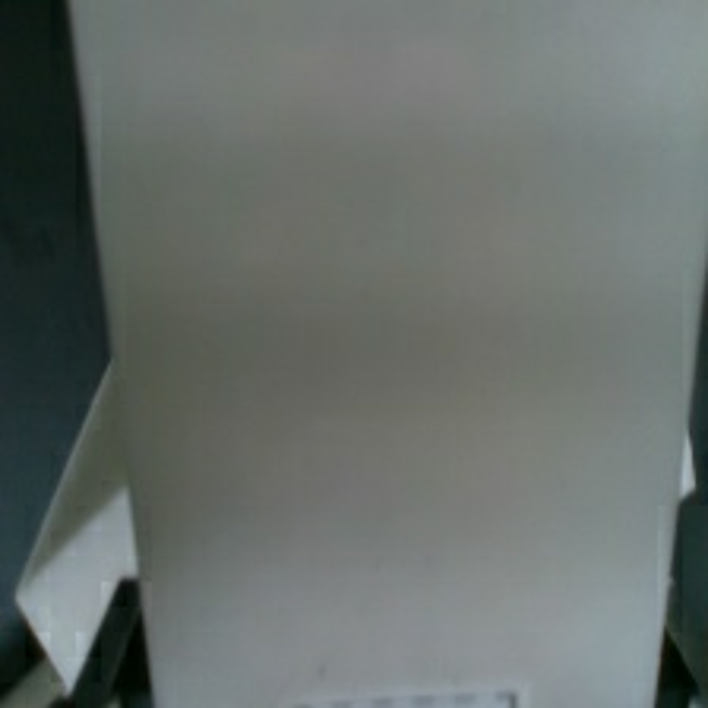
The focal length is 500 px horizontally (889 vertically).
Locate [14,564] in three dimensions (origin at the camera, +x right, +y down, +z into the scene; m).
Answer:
(-0.166, 0.059, 0.240)

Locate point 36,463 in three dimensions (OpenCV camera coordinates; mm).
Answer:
(-147, 29, 229)

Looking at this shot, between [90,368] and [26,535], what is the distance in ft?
0.20

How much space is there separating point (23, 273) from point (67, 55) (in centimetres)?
5.6

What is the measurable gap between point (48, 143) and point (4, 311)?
0.05 m

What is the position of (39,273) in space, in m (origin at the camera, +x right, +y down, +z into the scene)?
(-0.134, -0.018, 0.210)

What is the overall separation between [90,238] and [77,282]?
13mm

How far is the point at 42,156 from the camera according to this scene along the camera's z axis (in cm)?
20.0

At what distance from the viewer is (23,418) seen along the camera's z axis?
0.22 m

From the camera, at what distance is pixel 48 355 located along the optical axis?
0.717 feet

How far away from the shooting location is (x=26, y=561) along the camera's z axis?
0.788ft

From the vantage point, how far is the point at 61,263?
8.29 inches

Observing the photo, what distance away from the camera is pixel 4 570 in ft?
0.79

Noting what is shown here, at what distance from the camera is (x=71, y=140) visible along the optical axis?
0.20 m

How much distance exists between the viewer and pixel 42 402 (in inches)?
8.76

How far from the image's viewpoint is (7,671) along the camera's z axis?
251mm
